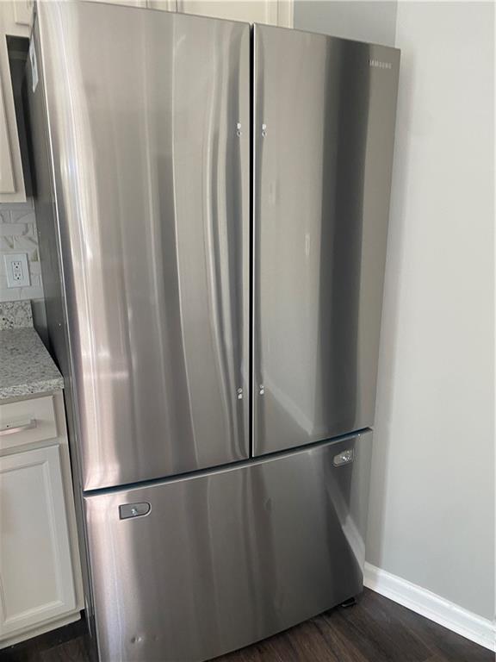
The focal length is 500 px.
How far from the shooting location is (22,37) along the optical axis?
4.64 feet

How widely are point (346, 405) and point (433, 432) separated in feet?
1.02

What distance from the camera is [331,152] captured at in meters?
1.33

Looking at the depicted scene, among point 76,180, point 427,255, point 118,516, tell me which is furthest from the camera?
point 427,255

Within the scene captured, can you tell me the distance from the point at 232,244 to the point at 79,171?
15.2 inches

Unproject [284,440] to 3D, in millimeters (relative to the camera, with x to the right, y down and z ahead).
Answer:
(107, 319, 1469)

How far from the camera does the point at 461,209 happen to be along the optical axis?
1443mm

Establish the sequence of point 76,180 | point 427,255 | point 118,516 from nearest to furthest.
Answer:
point 76,180
point 118,516
point 427,255

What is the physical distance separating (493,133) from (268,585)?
146 cm

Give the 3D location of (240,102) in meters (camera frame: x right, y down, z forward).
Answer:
(-0.02, -0.54, 1.18)

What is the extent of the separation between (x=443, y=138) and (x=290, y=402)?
877mm

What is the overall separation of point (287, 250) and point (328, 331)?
0.93ft

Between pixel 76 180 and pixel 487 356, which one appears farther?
pixel 487 356

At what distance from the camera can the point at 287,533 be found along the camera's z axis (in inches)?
60.9

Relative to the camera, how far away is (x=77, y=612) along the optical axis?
167cm

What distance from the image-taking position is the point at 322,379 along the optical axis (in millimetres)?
1491

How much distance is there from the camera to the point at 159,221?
116 cm

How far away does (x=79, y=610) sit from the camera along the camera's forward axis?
165 cm

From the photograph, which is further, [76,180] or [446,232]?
[446,232]

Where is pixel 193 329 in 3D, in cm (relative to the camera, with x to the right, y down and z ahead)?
(-14, 0, 125)

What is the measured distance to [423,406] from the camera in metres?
1.63

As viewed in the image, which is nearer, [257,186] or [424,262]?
[257,186]

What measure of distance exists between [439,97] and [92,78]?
963mm
